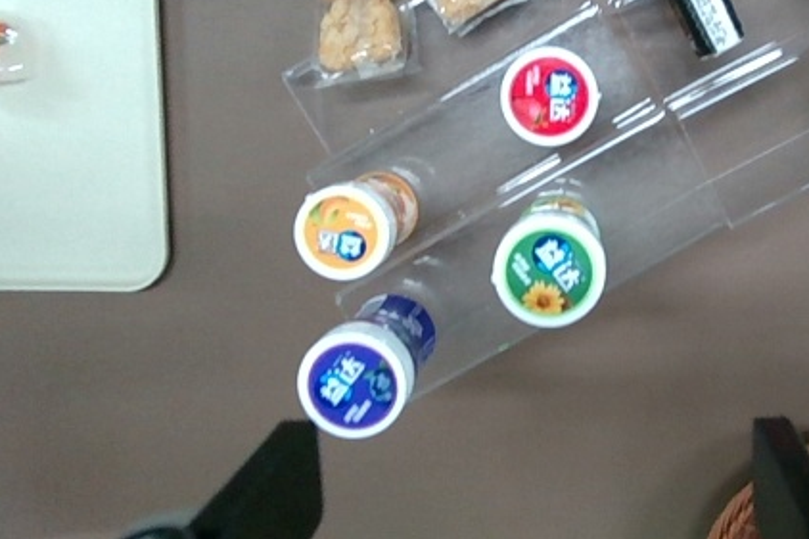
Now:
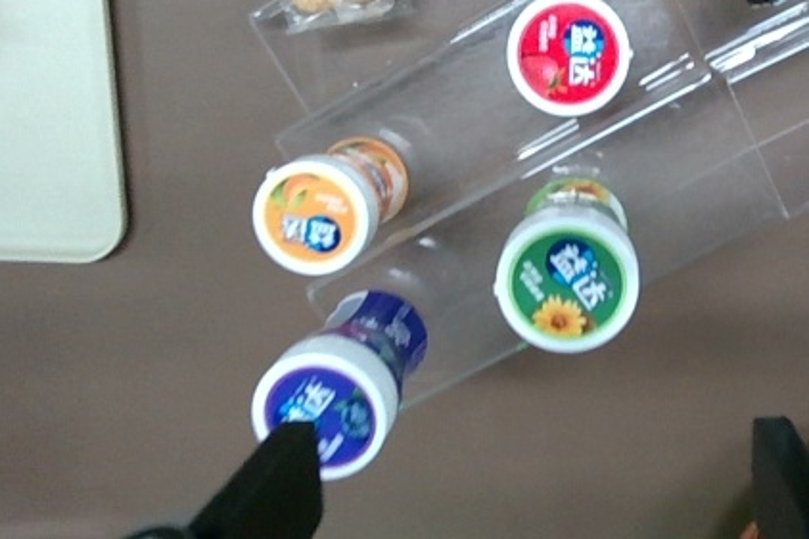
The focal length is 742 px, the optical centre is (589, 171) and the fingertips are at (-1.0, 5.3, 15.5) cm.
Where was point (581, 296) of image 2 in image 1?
[560, 281]
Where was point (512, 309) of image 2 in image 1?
[506, 293]
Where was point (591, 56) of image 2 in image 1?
[567, 98]
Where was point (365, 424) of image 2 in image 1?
[388, 391]
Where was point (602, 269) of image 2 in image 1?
[577, 259]
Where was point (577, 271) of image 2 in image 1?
[557, 260]
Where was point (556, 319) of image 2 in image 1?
[541, 299]
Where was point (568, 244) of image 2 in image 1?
[549, 239]
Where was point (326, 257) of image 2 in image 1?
[354, 265]
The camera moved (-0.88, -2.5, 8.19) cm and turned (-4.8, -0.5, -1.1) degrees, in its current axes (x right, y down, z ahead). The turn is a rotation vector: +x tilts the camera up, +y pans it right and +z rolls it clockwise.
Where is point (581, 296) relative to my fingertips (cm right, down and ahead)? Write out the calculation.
In image 1: (560, 281)
Lens distortion: small
Without the rotation = (560, 281) rotated by (4.8, 0.5, 1.1) degrees = (565, 218)
Shift in y = 218 − 296 = -78 px
Pixels from centre = 218 − 171 = 47 px
Depth = (focal length × move down − pixels from centre × move ahead) ÷ shift = (742 × (-2.5) − 47 × 8.19) ÷ (-78) = (-1855 − 384.93) ÷ (-78) = -2239.93 ÷ (-78) = 28.7 cm
Right of the camera = (x − centre x) × depth ÷ focal length = (581 − 589) × 28.7 ÷ 742 = -0.3 cm
Down from the camera = (y − centre y) × depth ÷ focal length = (296 − 171) × 28.7 ÷ 742 = 4.8 cm
Offset = (right, down, depth) − fingertips = (-0.3, 4.8, 28.7) − (-1.0, 5.3, 15.5) = (0.7, -0.5, 13.2) cm
Between the fingers? no
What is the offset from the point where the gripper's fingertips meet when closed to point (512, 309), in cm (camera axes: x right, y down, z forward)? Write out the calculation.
In image 1: (506, 293)
Lens distortion: small
Without the rotation = (506, 293) rotated by (4.8, 0.5, 1.1) degrees = (512, 228)
Shift in y = 228 − 309 = -81 px
Pixels from centre = 228 − 171 = 57 px
Depth = (focal length × move down − pixels from centre × move ahead) ÷ shift = (742 × (-2.5) − 57 × 8.19) ÷ (-81) = (-1855 − 466.83) ÷ (-81) = -2321.83 ÷ (-81) = 28.7 cm
Right of the camera = (x − centre x) × depth ÷ focal length = (512 − 589) × 28.7 ÷ 742 = -3.0 cm
Down from the camera = (y − centre y) × depth ÷ focal length = (309 − 171) × 28.7 ÷ 742 = 5.3 cm
Offset = (right, down, depth) − fingertips = (-3.0, 5.3, 28.7) − (-1.0, 5.3, 15.5) = (-2.0, 0.0, 13.2) cm
Between the fingers? no
